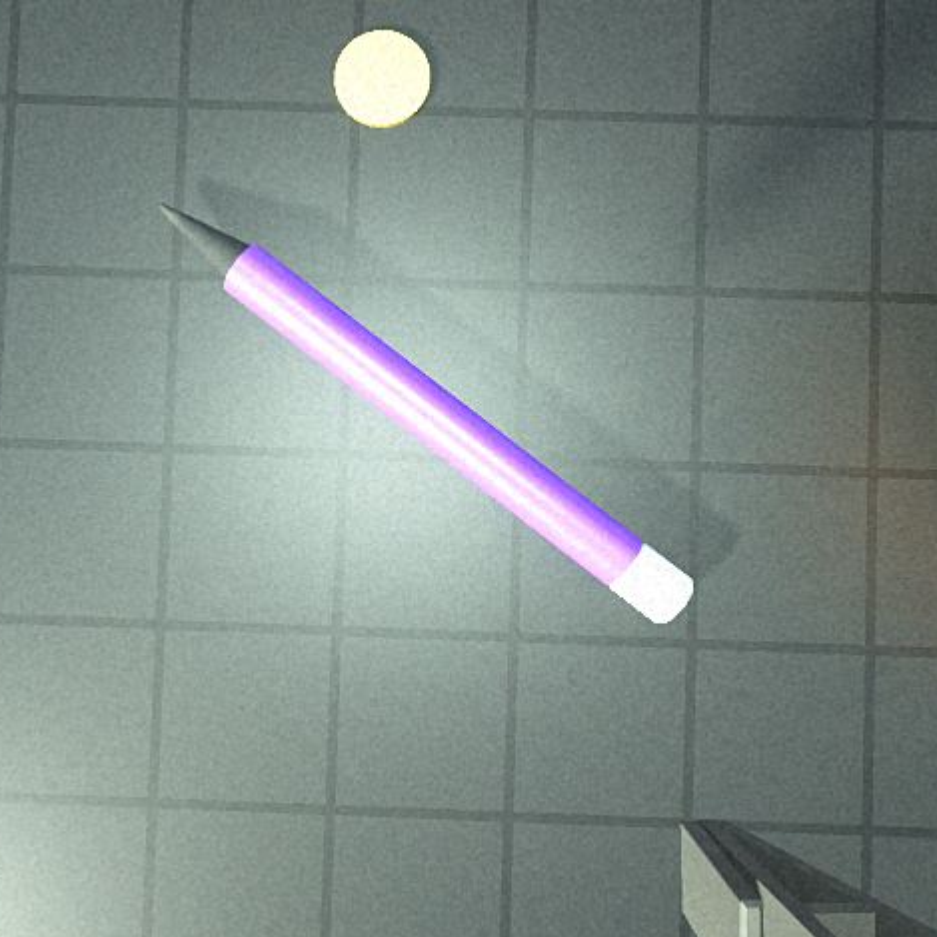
How far ahead along the tool axis is the marker from the TCP in cm? Leave out the unit. 8.5
Could you estimate how far the coin is from the camera in cm? Leave out the unit. 20.6
How do I reposition the tool tip sideways and up or down so it's aimed at the marker in cm? Leave out the unit. Use signs: + is left and up. (-1.7, 5.8)
How far is point x=394, y=342 from my fingertips in cm? Leave out the unit. 12.6
